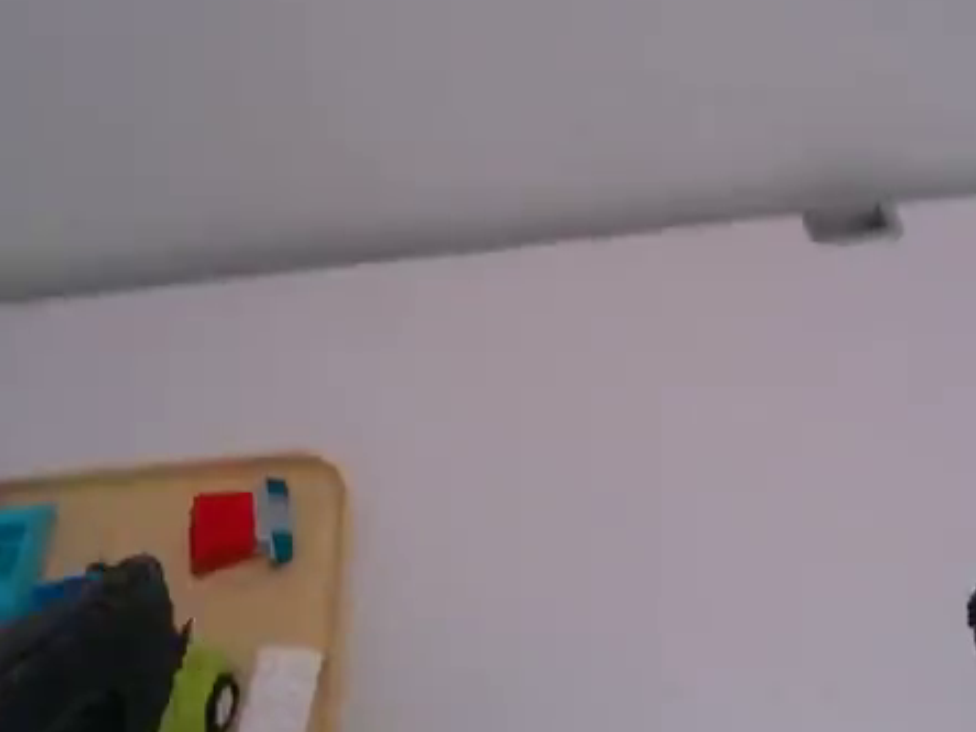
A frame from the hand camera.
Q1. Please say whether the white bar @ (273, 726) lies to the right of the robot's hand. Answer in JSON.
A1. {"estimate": false}

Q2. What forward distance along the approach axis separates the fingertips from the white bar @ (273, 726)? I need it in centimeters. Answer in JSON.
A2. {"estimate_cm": 19.5}

